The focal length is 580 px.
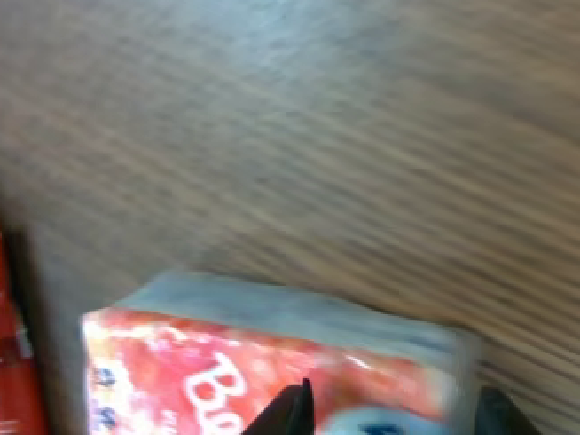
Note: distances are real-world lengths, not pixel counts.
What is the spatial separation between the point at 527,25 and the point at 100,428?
111 millimetres

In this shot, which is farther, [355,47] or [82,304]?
[82,304]

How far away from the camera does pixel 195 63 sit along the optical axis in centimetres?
13.0

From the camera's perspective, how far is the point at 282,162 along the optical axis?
123mm

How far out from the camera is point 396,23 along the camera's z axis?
107mm

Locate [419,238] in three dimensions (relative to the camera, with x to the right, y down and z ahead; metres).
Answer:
(0.026, 0.004, 0.111)

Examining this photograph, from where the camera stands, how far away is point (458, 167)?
0.106 m

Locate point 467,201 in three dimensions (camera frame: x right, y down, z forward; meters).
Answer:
(0.034, -0.003, 0.106)

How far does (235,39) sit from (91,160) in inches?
1.93

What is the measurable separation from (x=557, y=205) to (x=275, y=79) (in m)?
0.062

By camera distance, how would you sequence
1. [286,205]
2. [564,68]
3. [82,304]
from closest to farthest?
[564,68] → [286,205] → [82,304]

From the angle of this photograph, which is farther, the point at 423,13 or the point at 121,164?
the point at 121,164

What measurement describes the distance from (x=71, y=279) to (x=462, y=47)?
113 mm

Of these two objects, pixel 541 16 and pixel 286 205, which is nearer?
pixel 541 16

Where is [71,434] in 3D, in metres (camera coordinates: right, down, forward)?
(-0.057, 0.058, 0.167)

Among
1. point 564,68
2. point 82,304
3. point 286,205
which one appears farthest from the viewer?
point 82,304

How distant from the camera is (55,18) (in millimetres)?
147

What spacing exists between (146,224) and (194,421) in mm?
51

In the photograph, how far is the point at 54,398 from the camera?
0.168 meters

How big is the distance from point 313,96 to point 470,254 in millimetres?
45

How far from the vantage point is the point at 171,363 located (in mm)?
112

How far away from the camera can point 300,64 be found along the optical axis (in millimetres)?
118

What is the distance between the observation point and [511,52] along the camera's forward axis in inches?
3.84
